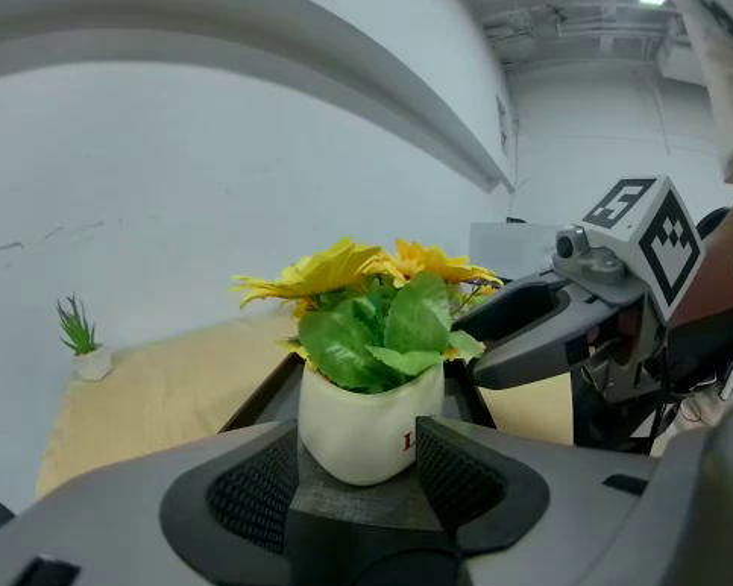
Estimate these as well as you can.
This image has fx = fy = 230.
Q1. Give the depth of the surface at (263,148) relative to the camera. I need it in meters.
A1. Somewhere near 0.461 m.

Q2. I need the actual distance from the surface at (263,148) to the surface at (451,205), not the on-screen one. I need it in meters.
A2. Roughly 1.097 m in a straight line.

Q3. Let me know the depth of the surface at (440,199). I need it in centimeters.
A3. 114.7 cm or so.

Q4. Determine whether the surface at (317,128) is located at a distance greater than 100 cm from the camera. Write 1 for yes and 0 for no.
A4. 0

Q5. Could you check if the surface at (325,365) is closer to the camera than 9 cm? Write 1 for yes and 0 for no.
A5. 0

